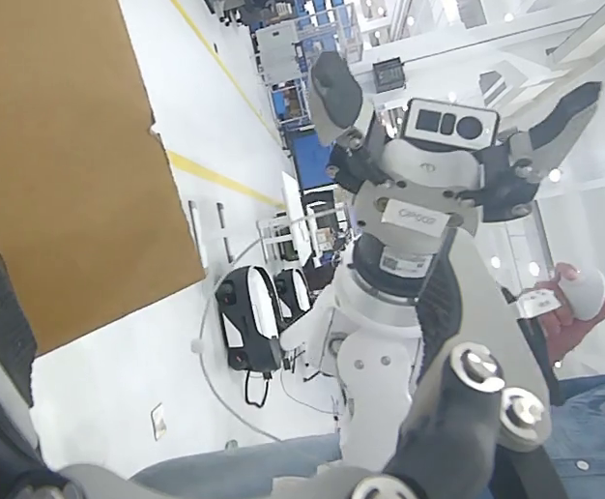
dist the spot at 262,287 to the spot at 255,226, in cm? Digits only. 156.2
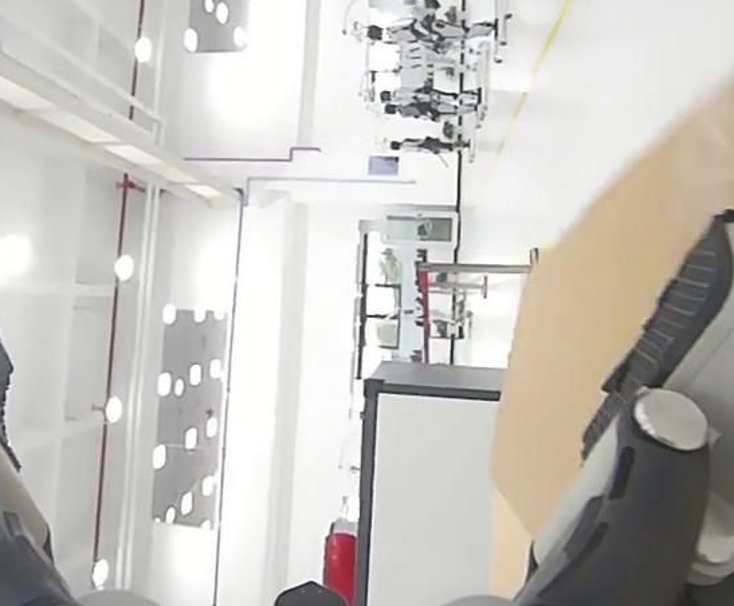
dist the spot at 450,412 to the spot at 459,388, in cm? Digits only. 3.7
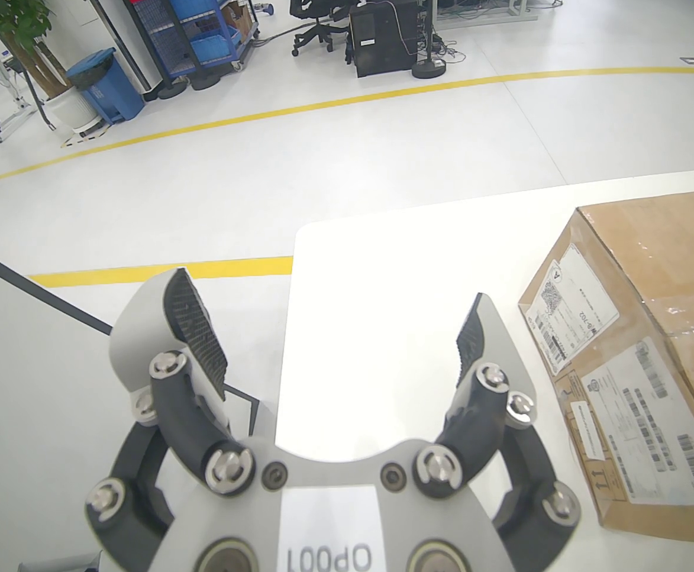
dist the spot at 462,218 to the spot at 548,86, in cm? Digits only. 203.0
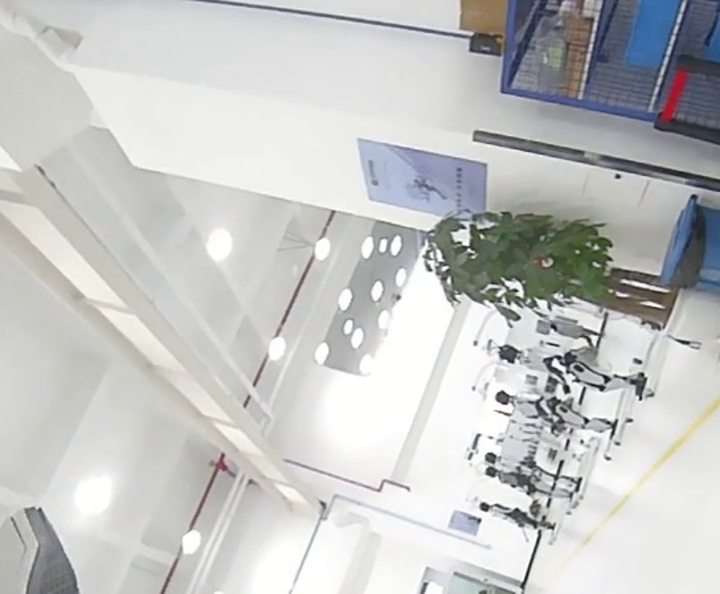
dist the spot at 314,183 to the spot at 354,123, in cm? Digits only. 73.0
